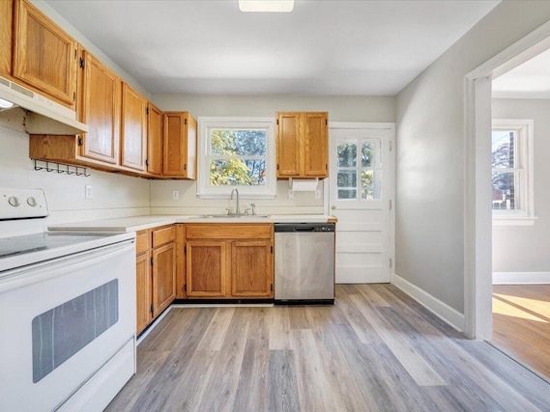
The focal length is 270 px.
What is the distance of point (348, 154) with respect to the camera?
140 inches

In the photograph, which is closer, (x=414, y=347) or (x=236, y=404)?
(x=236, y=404)

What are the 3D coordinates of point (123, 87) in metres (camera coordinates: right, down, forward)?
(-1.24, -0.98, 2.25)

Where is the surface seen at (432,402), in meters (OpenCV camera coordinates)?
(0.83, 1.03, 1.42)

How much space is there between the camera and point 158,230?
235cm

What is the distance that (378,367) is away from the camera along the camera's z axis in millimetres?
1727

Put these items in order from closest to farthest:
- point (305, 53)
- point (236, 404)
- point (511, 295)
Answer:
point (236, 404)
point (305, 53)
point (511, 295)

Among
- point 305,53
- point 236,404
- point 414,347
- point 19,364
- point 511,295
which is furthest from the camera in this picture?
point 511,295

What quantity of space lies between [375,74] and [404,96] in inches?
23.3

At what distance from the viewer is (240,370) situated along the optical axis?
1.71 meters

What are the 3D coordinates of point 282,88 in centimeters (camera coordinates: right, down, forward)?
(9, -140, 323)

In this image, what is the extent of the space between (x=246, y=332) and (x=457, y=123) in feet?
8.04

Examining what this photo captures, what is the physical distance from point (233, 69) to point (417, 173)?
87.8 inches

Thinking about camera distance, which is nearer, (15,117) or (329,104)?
(15,117)

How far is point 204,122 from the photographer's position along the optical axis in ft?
11.3

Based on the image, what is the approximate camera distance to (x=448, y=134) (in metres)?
2.37

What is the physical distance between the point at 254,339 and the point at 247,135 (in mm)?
2391

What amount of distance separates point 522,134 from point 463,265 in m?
2.61

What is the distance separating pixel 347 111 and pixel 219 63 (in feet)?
5.66

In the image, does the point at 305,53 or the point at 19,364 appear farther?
the point at 305,53

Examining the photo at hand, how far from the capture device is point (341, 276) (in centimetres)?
354

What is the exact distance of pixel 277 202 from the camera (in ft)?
11.4

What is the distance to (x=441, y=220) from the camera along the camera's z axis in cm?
247
